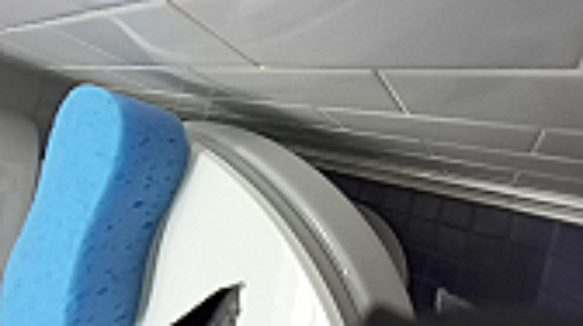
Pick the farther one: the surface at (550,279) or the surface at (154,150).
surface at (550,279)
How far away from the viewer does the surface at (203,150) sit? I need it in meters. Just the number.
0.254
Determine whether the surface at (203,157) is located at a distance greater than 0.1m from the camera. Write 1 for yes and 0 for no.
1
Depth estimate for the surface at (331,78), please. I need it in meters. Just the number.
0.205
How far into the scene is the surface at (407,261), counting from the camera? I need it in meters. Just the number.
0.578
